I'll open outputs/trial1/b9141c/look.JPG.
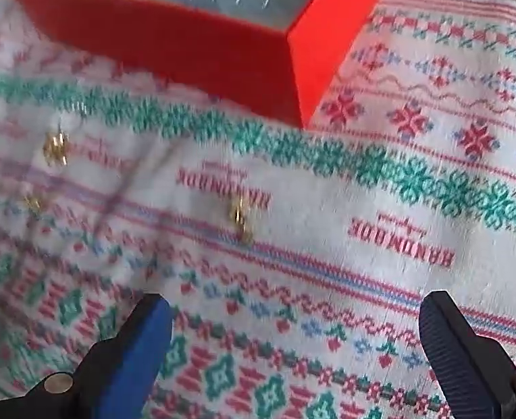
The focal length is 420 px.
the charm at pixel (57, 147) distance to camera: 18.7 centimetres
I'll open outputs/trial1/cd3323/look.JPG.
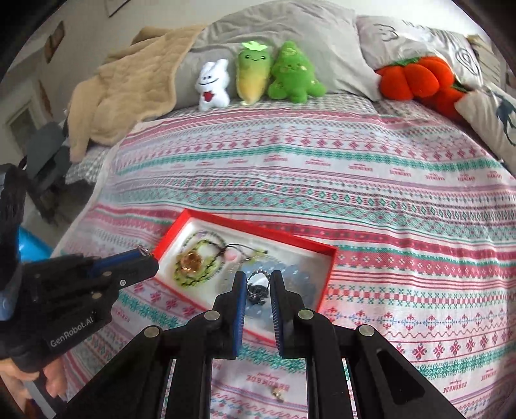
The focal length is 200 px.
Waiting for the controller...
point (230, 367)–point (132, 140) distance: 65.8 centimetres
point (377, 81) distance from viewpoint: 45.1 centimetres
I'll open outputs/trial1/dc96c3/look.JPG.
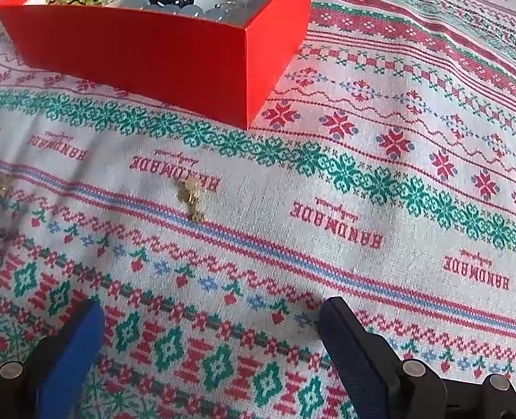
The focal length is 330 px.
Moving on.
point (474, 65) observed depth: 17.9 centimetres
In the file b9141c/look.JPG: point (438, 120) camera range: 15.3 centimetres
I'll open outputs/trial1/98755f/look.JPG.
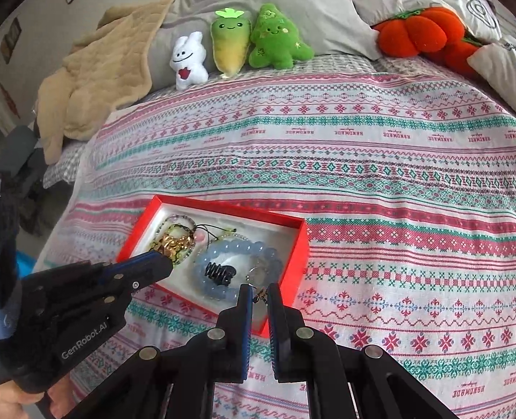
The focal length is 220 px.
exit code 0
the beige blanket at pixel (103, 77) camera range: 61.7 centimetres
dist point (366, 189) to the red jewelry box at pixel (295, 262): 12.7 centimetres
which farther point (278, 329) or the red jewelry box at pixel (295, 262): the red jewelry box at pixel (295, 262)
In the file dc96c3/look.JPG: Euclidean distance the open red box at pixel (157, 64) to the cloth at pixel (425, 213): 13.7 centimetres
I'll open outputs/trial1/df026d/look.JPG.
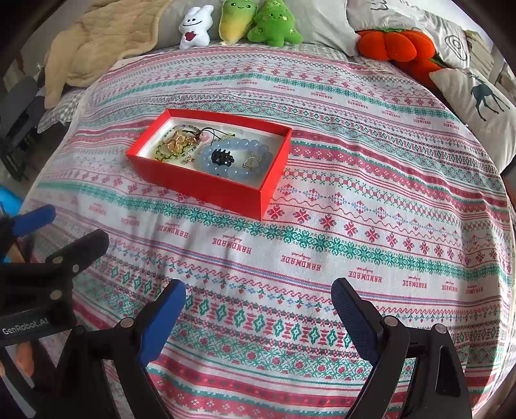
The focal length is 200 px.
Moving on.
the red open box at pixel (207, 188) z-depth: 19.3 centimetres
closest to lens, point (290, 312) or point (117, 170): point (290, 312)
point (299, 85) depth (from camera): 30.5 centimetres
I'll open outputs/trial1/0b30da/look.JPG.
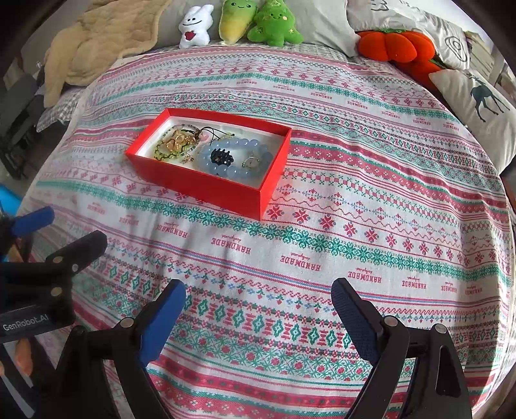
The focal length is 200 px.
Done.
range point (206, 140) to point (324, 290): 21.0 centimetres
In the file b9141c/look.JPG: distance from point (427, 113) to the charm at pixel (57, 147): 17.1 centimetres
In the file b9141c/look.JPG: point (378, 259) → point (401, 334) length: 2.8 centimetres
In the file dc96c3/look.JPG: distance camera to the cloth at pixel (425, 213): 13.3 centimetres
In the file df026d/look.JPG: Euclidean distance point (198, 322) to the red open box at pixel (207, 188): 13.1 centimetres
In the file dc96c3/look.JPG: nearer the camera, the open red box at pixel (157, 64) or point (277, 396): point (277, 396)
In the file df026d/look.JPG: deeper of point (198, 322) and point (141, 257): point (141, 257)
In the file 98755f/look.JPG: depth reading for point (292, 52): 45.7 centimetres
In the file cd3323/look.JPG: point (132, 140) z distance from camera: 50.1 centimetres
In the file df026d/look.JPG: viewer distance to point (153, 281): 18.3 centimetres
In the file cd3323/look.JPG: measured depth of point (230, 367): 15.7 centimetres
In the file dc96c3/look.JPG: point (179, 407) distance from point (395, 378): 6.8 centimetres
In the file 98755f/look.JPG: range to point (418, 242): 17.3 centimetres
